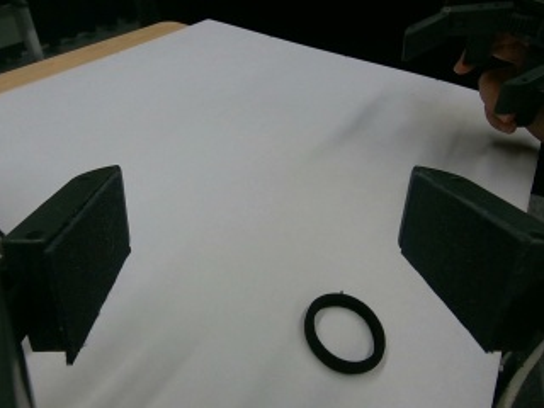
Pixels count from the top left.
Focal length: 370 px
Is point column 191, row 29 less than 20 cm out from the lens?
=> No.
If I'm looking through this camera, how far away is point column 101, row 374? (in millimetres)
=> ~185 mm.
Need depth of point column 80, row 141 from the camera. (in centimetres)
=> ~33.4 cm.
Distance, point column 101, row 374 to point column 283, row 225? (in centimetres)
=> ~15.4 cm.
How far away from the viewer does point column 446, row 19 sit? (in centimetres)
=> ~30.2 cm.
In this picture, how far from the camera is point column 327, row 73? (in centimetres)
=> ~49.0 cm.
